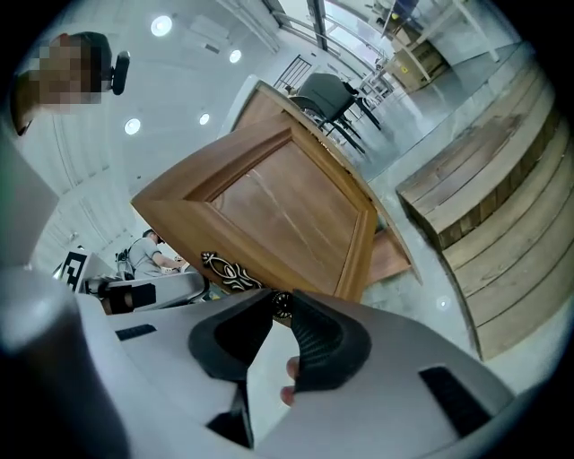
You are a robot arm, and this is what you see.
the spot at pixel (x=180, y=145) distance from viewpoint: 4.954 metres
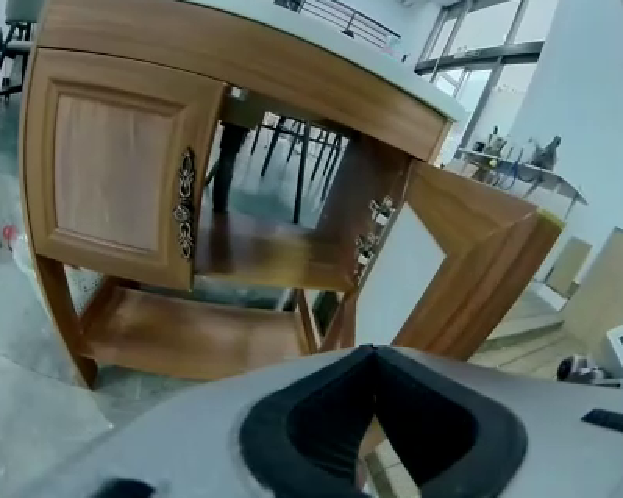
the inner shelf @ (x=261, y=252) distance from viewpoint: 0.454 metres
